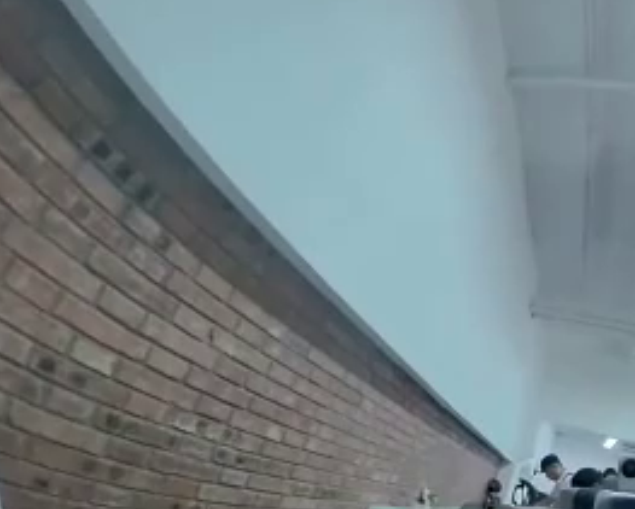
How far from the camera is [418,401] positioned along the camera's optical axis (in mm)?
1898

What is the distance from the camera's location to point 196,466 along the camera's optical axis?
3.239ft

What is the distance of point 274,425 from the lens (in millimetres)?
1192

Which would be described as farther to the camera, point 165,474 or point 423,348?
point 423,348

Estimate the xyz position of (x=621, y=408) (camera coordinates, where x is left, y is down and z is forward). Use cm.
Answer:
(-358.9, 186.2, 309.9)

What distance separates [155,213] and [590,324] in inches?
144.13

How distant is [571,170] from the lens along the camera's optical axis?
206.5cm

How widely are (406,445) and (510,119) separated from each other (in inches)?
81.51

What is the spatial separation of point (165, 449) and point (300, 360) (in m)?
0.506

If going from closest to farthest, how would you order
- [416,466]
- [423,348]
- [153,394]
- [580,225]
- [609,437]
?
[153,394] → [423,348] → [416,466] → [580,225] → [609,437]

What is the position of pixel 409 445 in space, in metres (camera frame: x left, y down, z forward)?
(-0.455, 1.080, 1.867)

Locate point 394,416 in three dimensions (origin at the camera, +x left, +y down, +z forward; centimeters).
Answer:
(-34.9, 82.0, 173.5)

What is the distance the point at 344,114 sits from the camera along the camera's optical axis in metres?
1.082

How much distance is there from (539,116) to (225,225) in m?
1.974

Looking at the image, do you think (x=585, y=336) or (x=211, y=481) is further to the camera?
(x=585, y=336)

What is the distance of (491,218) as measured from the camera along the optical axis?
2017mm

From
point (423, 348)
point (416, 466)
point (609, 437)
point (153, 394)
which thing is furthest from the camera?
point (609, 437)

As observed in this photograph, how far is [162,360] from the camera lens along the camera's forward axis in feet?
3.063

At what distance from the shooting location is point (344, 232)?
1154 millimetres

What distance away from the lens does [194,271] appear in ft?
3.222

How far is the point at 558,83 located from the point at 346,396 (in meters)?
1.960

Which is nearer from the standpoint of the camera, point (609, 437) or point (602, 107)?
point (602, 107)

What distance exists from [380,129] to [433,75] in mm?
402
